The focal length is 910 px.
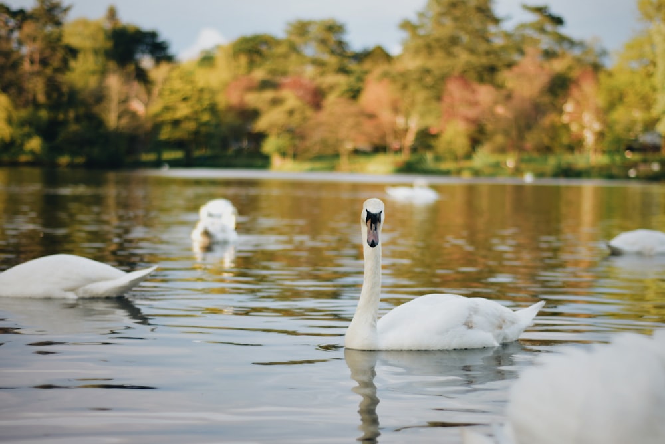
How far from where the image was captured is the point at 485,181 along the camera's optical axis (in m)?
50.0

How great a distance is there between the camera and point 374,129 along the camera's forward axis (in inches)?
2618

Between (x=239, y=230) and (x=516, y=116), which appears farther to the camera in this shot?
(x=516, y=116)

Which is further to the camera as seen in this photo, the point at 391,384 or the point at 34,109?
the point at 34,109

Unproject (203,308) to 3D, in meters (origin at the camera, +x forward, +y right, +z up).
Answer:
(8.30, -1.19, -0.80)

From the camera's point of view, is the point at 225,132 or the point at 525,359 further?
the point at 225,132

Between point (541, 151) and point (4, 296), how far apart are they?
57929 millimetres

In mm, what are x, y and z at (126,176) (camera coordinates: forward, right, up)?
(50656, -11555, 2549)

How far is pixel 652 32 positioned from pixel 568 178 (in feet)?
48.4

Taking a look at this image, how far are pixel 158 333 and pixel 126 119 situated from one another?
6459 centimetres

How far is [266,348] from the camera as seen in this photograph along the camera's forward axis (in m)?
6.52

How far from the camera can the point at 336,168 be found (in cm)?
6769

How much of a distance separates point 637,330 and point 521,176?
164 feet

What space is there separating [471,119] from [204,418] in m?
59.3

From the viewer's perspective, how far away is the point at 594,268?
1205cm

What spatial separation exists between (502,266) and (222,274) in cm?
385

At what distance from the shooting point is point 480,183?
1848 inches

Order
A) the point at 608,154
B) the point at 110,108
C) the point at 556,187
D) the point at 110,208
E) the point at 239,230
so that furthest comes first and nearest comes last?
the point at 110,108 > the point at 608,154 > the point at 556,187 > the point at 110,208 > the point at 239,230

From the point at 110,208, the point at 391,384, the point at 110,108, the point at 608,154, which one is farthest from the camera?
the point at 110,108

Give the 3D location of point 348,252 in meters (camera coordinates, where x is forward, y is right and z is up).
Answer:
(13.84, 0.25, -0.47)

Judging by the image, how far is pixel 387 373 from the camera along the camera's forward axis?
5.77 meters

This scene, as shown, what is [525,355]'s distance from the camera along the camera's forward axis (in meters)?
6.41

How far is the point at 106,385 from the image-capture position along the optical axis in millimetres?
5371
